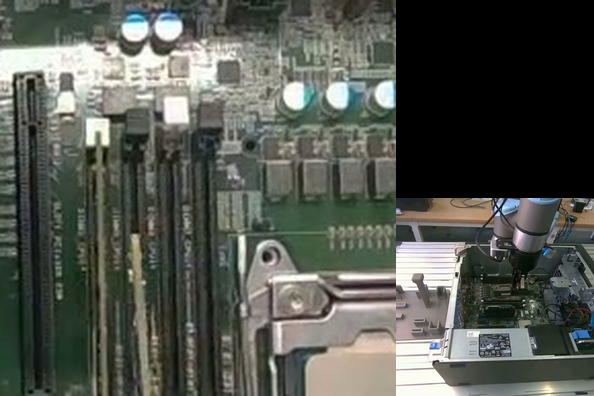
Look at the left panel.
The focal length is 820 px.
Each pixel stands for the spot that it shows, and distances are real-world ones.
Euclidean distance point column 231, row 130 to point column 210, row 169:
14 mm.
Euclidean distance point column 190, row 246 to point column 350, row 58:
73 mm.
Euclidean distance point column 348, row 107 to point column 36, row 121:
91 mm.
point column 348, row 107 distance from viewpoint:
246 mm.
viewer distance to point column 210, row 169:
234 mm.
